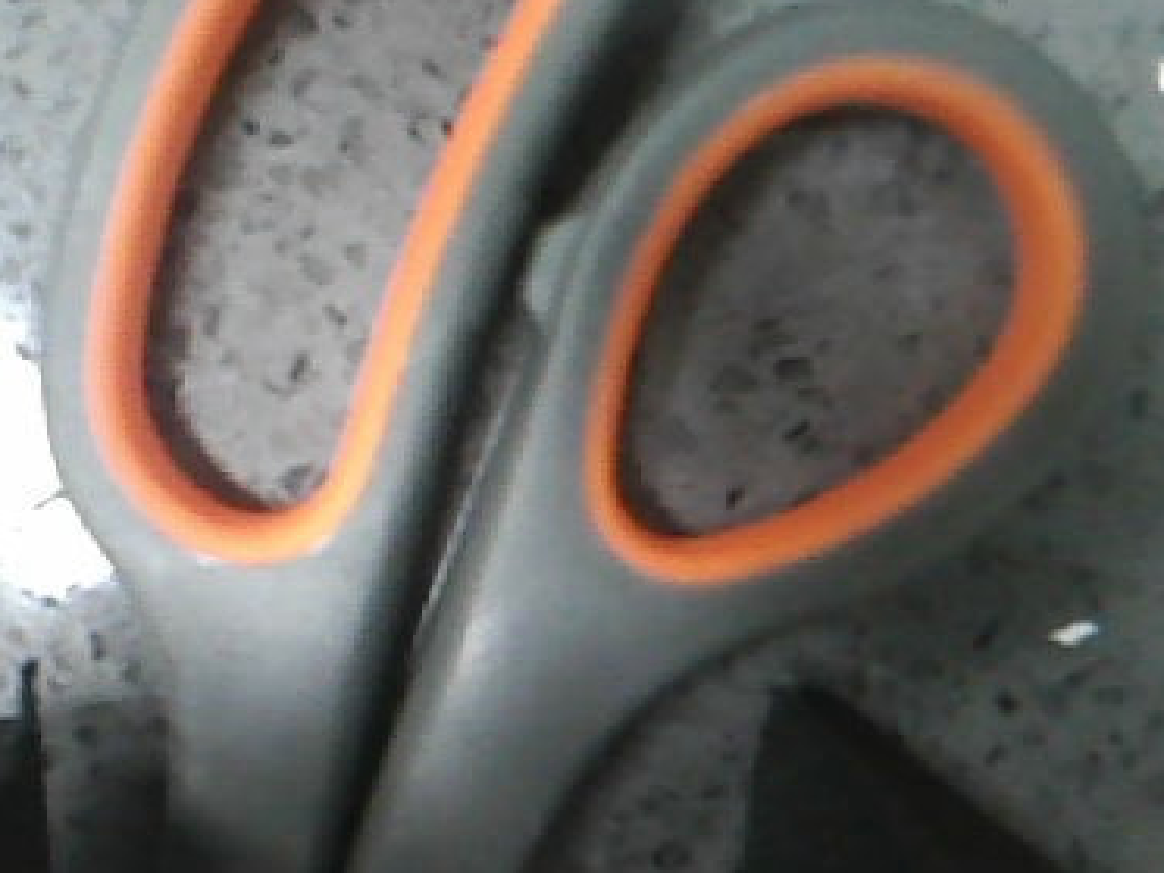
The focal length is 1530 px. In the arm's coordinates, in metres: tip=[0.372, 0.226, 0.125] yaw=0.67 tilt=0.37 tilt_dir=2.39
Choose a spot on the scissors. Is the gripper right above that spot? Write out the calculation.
Scissors: at (392, 702)
Spot straight below the gripper: (418, 816)
Offset right in the picture ≈ -0.001 m
Offset up in the picture ≈ 0.008 m
Picture right, in the arm's axes = (cos(yaw), sin(yaw)) = (cos(0.67), sin(0.67)) = (0.784, 0.621)
Picture up, in the arm's axes = (-sin(yaw), cos(yaw)) = (-0.621, 0.784)
Move = offset right * picture right + offset up * picture up = -0.001 * (0.784, 0.621) + 0.008 * (-0.621, 0.784) = (-0.006, 0.006) m
New position = tip + move = (0.372, 0.226) + (-0.006, 0.006) = (0.366, 0.232) m
Distance to move = sqrt((-0.006)^2 + 0.006^2) = 0.008 m
Lined up (within 0.02 m)? 0.008 < 0.02, so yes
